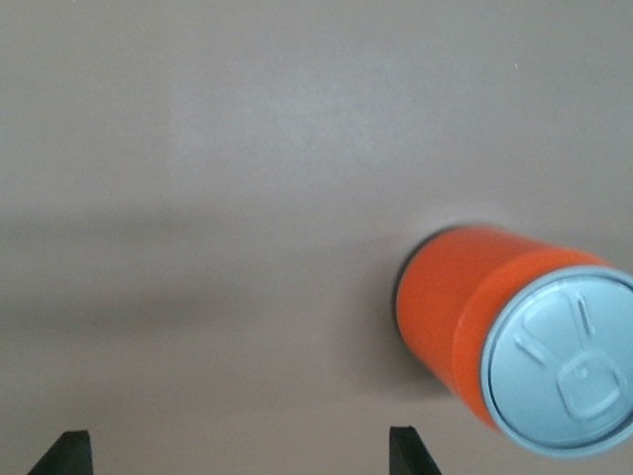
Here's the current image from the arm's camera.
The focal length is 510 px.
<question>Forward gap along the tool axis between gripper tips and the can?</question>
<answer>0.238 meters</answer>
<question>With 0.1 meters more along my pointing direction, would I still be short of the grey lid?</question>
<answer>yes</answer>
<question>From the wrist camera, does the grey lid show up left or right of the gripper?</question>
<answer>right</answer>
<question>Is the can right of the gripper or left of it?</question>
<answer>right</answer>
